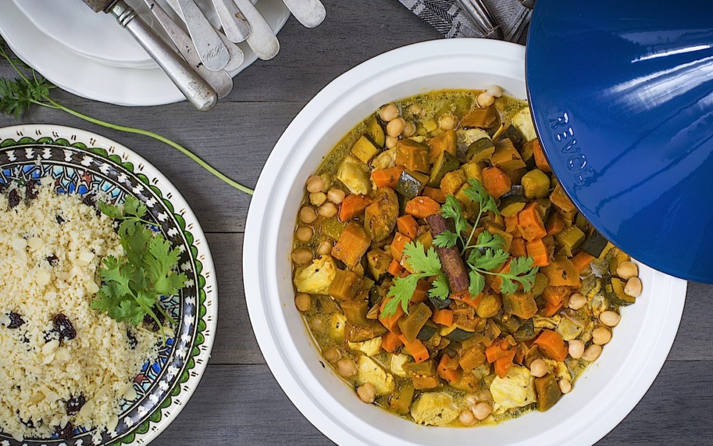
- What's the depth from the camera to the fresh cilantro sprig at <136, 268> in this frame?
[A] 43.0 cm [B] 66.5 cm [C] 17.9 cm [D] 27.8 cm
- B
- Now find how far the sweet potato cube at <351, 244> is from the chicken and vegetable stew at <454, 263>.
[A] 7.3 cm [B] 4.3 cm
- A
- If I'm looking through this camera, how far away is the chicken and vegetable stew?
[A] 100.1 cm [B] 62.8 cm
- B
